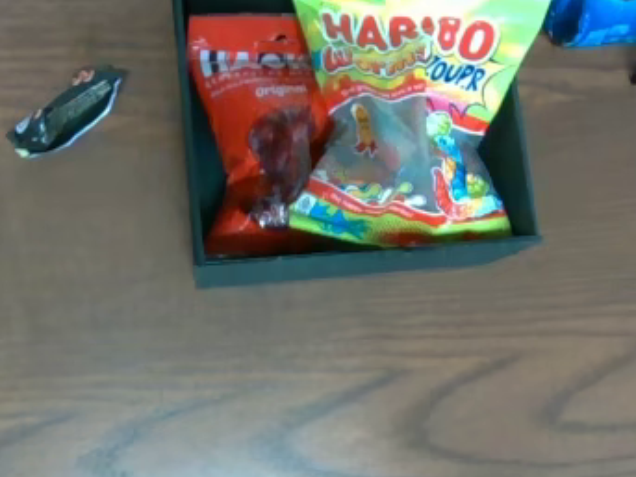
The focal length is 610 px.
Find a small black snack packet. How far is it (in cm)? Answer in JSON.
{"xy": [49, 130], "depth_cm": 38.7}
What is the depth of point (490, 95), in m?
0.350
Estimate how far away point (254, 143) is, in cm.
36.4
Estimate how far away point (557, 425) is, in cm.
41.4
